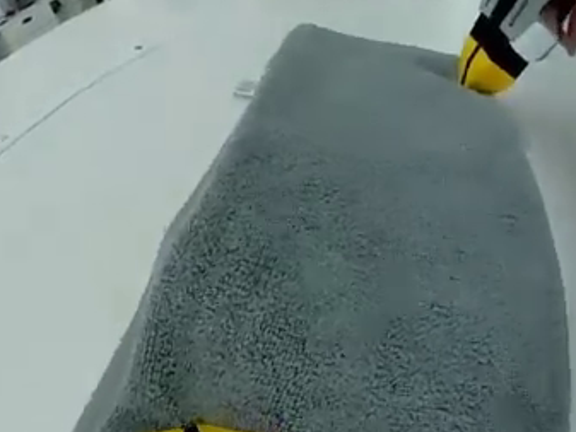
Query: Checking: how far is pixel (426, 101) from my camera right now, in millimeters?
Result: 195 mm.
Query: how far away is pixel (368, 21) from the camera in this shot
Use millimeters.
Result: Roughly 380 mm.
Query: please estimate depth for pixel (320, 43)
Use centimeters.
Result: The camera is 25.7 cm from pixel (320, 43).
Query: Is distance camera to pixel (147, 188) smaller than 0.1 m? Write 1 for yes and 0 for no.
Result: 0
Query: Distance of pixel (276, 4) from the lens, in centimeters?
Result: About 46.4 cm from the camera.
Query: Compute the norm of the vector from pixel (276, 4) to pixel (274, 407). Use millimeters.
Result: Close to 517 mm.
